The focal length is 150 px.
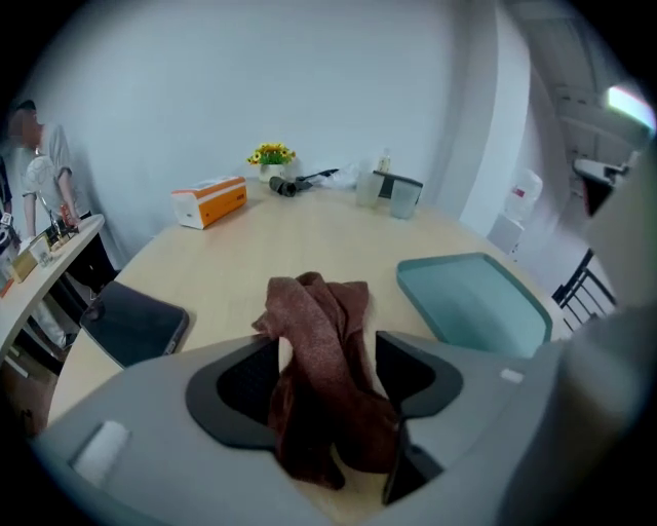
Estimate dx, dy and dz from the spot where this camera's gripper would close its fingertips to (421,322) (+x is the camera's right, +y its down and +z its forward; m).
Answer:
(0.098, 0.018, 0.046)

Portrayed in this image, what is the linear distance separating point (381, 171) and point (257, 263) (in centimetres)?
81.4

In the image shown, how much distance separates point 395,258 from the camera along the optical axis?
10.07 inches

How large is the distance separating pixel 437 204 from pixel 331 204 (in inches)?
40.93

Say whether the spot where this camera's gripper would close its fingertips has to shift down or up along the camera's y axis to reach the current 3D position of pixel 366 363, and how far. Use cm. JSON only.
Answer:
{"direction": "down", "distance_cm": 2.6}

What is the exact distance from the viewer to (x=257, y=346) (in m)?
0.066

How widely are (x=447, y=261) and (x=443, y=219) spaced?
1.306ft

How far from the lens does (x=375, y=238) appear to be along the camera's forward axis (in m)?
0.302

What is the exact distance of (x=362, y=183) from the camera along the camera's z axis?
41.4cm

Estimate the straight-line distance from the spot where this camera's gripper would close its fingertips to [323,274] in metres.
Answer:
0.098

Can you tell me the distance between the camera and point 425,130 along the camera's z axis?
2.295 feet

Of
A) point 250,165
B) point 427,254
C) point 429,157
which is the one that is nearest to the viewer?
point 427,254

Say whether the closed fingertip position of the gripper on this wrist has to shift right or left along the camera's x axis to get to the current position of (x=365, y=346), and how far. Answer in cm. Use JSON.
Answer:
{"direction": "right", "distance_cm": 2.2}

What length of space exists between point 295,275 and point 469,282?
0.305 m

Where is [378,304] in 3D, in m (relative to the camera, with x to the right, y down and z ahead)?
(0.057, 0.052, 0.172)

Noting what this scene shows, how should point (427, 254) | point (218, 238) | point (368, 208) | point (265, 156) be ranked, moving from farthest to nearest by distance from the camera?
point (265, 156), point (368, 208), point (427, 254), point (218, 238)

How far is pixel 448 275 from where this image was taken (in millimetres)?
232

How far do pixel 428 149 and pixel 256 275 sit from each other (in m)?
1.210

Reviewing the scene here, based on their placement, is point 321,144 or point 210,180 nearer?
point 210,180

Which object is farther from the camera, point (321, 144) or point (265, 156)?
point (321, 144)

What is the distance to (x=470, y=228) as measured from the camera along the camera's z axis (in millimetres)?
521

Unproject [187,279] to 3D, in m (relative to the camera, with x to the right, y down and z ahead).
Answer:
(-0.184, 0.026, 0.158)

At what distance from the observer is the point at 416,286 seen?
204 millimetres

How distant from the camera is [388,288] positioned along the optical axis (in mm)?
195

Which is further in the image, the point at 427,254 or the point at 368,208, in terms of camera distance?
the point at 368,208

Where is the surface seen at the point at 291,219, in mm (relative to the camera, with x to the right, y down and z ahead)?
(-84, -90, 328)

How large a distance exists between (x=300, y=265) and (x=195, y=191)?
0.243 m
